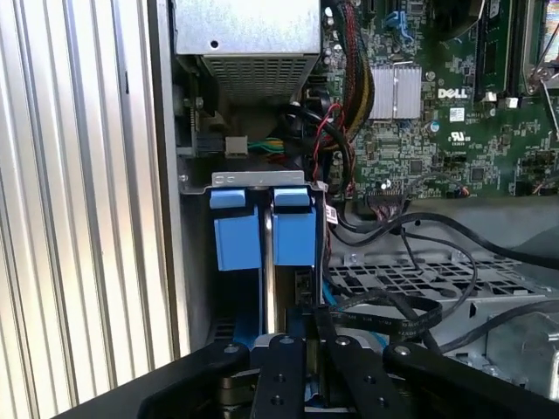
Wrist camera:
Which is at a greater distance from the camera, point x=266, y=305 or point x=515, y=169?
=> Point x=515, y=169.
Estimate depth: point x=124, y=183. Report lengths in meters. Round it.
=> Maybe 0.31 m.
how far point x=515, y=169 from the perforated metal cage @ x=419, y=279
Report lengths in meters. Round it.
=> It's about 0.15 m.
